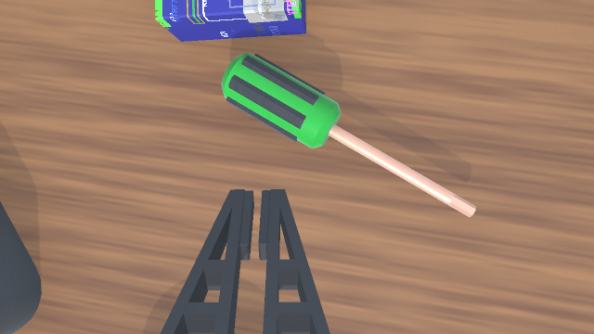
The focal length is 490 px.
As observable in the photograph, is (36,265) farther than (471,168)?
Yes

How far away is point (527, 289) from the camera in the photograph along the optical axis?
19.9 cm

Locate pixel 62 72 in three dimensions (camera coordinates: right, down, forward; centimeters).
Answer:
(-11.0, -4.4, 22.7)

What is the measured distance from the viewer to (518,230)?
0.201 m

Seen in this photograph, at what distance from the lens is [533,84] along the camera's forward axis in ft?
0.665

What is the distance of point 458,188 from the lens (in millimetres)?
204

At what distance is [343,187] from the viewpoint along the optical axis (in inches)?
8.26

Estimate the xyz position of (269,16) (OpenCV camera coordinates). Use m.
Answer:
(-0.011, -0.059, 0.191)

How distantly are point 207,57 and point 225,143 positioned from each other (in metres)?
0.040

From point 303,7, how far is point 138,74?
0.081 m

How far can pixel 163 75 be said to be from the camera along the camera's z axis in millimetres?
222

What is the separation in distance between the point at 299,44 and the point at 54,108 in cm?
11.8

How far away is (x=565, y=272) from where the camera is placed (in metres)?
0.198

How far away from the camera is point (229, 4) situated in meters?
0.187

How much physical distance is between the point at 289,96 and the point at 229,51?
0.147 ft
